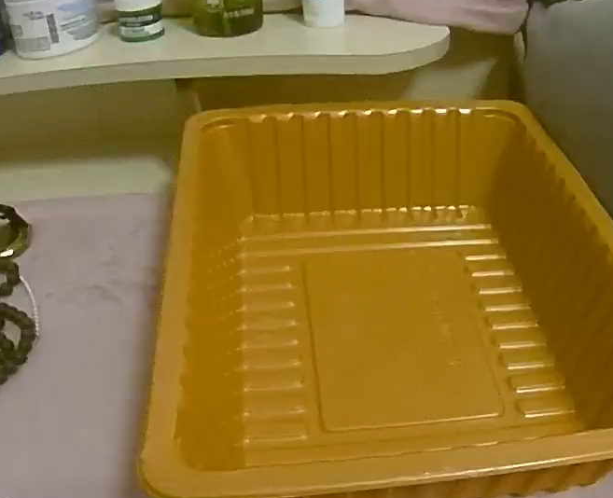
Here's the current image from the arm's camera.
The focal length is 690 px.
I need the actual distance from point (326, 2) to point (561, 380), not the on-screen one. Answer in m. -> 0.276 m
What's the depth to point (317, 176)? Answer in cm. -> 43.1 cm
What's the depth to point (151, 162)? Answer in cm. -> 51.8 cm
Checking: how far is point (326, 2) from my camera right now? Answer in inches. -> 17.3 in
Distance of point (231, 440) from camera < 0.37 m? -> yes
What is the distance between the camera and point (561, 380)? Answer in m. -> 0.325 m
